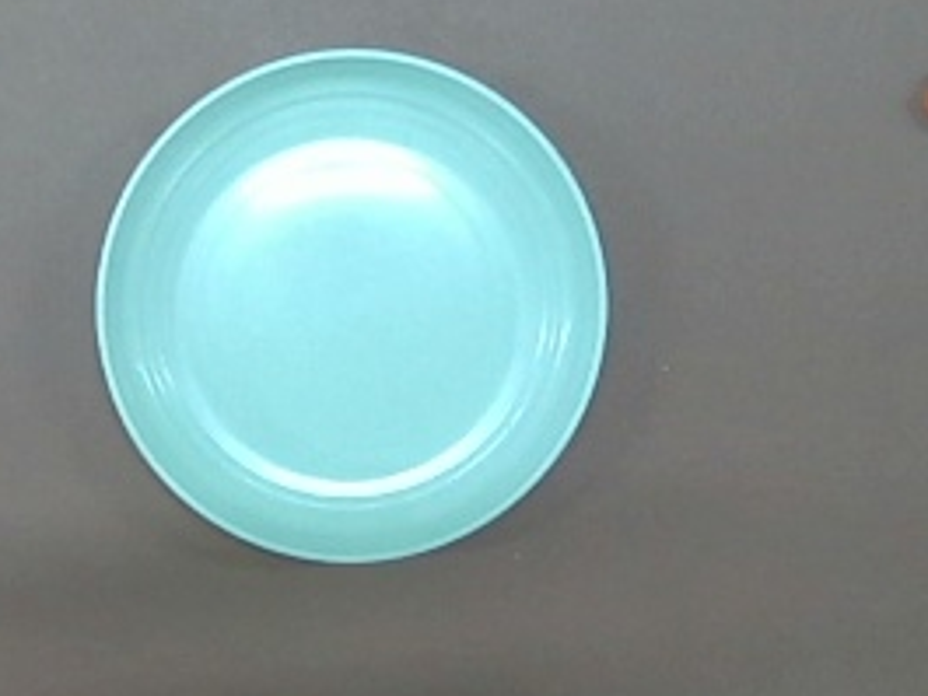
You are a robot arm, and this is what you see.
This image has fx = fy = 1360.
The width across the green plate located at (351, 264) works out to 20 cm.
